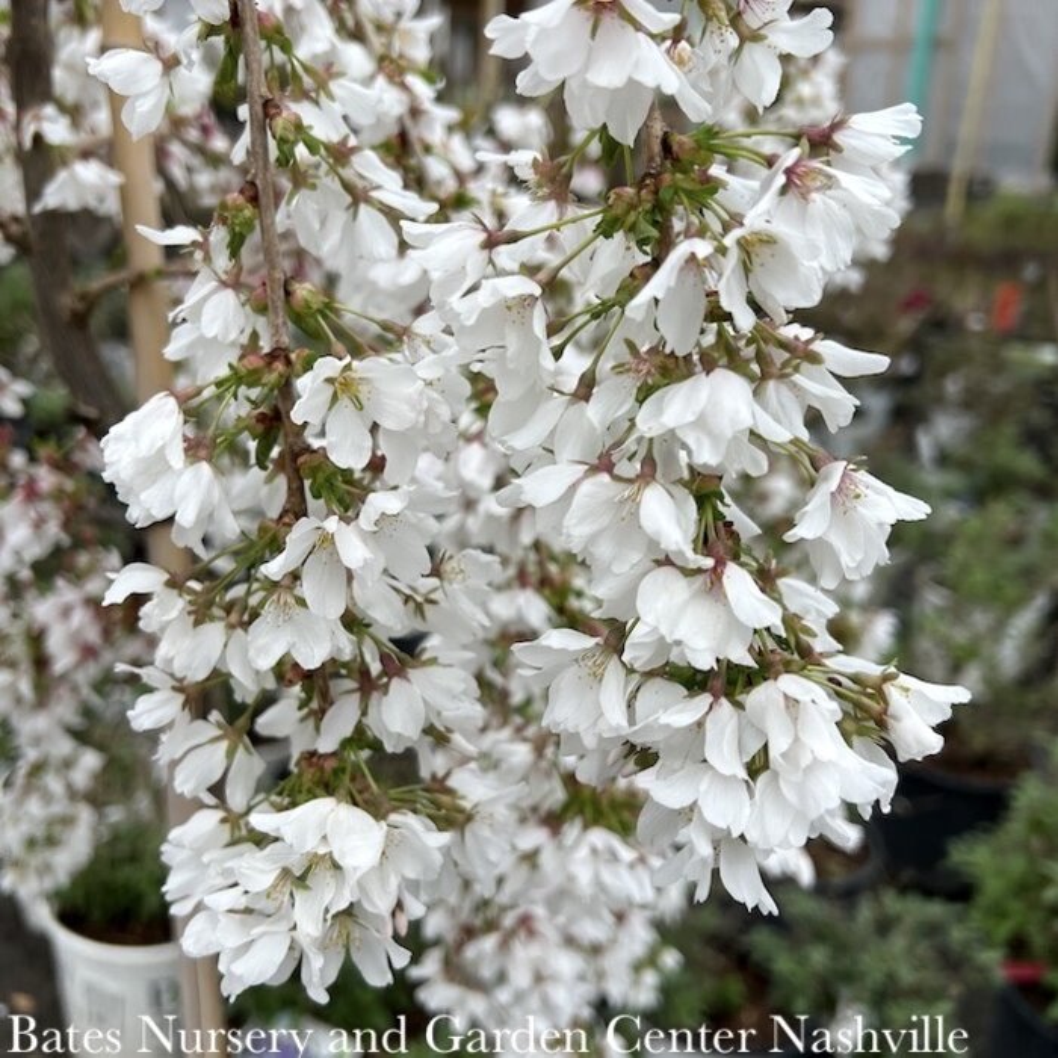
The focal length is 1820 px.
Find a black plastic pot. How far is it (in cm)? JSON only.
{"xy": [936, 825], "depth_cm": 344.5}
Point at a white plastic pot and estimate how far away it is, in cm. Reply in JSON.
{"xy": [114, 984], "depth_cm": 259.5}
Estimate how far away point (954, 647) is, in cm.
353.5
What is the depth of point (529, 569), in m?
1.952
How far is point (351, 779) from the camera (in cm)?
156.5
